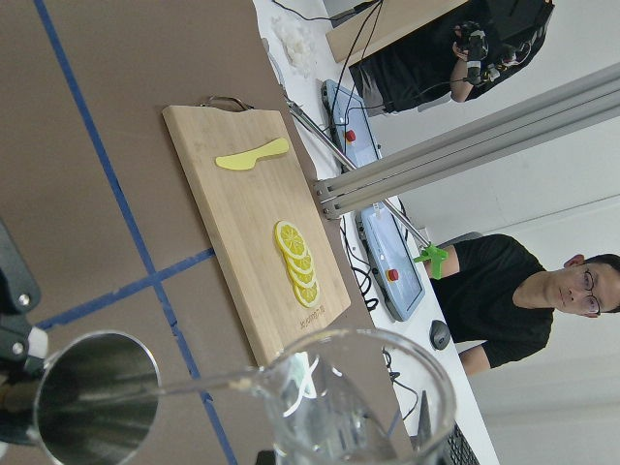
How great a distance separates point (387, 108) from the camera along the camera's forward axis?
65.67 inches

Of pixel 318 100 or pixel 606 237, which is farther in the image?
pixel 606 237

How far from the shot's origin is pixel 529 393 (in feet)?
8.065

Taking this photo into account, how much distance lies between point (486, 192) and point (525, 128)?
1.998m

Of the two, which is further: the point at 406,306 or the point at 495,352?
the point at 495,352

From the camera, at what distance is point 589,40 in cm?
210.6

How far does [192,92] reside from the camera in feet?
1.870

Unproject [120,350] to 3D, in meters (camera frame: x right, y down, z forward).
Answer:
(-0.075, 0.047, 0.177)

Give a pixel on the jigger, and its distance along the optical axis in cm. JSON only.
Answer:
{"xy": [92, 399], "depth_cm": 18.3}

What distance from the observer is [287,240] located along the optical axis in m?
0.606

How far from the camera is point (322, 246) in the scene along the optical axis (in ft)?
2.273

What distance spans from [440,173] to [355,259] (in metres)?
0.423

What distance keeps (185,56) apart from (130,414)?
50.8 centimetres

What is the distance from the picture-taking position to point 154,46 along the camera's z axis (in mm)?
537

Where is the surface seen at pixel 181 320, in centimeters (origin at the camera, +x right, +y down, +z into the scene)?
(-13.0, 9.0, 45.0)

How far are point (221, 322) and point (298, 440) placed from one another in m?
0.368

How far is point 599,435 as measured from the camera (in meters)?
2.038

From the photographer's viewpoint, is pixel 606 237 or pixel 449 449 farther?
pixel 606 237
